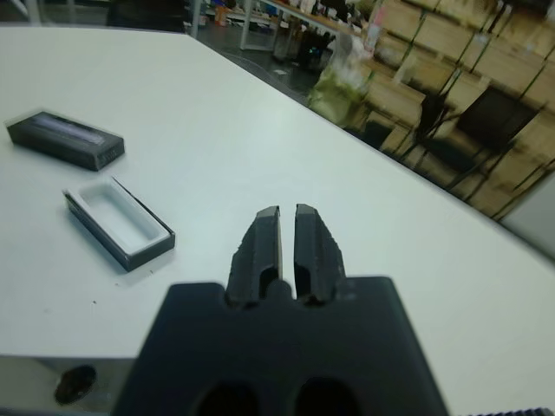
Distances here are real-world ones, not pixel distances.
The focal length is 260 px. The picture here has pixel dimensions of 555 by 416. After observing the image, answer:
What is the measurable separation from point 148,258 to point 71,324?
75 millimetres

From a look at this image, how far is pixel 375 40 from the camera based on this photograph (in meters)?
2.28

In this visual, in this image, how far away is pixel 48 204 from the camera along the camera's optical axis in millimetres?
258

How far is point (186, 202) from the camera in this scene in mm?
319

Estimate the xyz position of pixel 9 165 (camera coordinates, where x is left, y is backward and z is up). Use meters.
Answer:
(0.309, -0.276, 0.064)

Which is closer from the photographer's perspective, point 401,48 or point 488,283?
point 488,283

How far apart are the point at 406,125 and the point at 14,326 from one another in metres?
2.56

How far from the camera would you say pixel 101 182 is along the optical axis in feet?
0.89

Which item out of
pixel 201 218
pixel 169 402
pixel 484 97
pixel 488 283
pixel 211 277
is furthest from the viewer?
pixel 484 97

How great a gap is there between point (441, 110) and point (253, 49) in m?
2.77

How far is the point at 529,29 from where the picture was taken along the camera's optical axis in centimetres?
166.4

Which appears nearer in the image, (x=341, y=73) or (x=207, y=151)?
(x=207, y=151)

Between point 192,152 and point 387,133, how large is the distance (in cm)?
224.4

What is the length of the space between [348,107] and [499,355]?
7.495 feet

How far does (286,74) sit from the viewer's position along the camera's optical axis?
3.21m

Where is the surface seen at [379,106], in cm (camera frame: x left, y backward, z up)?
(-83.5, -231.3, 104.7)

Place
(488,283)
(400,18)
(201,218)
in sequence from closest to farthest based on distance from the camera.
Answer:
(201,218) < (488,283) < (400,18)

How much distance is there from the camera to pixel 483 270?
419 mm

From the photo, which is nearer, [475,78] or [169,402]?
[169,402]

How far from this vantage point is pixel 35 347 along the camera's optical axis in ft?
0.57

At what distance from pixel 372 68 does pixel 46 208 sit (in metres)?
2.62

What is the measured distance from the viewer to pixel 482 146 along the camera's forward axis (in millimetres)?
1844

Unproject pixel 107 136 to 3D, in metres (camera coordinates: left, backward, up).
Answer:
(0.225, -0.323, 0.109)
